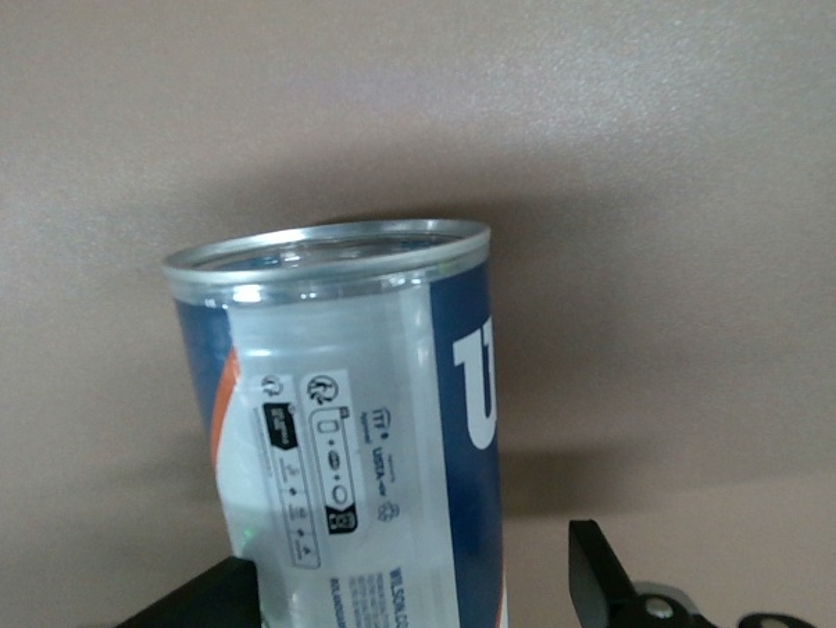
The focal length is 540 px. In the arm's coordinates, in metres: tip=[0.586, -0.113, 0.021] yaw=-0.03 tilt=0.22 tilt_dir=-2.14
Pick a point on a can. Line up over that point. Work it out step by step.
Can: pixel (346, 418)
Spot straight below the gripper: (412, 531)
Offset right in the picture: about -0.006 m
Offset up in the picture: about 0.057 m
Picture right, in the arm's axes = (cos(yaw), sin(yaw)) = (cos(-0.03), sin(-0.03)) = (1.000, -0.030)
Picture up, in the arm's axes = (-sin(yaw), cos(yaw)) = (0.030, 1.000)
Move = offset right * picture right + offset up * picture up = -0.006 * (1.000, -0.030) + 0.057 * (0.030, 1.000) = (-0.004, 0.057) m
Goal = tip + move = (0.586, -0.113) + (-0.004, 0.057) = (0.582, -0.056) m
Distance to move = sqrt((-0.004)^2 + 0.057^2) = 0.057 m
Already lined up (within 0.02 m)? 0.057 >= 0.02, so no
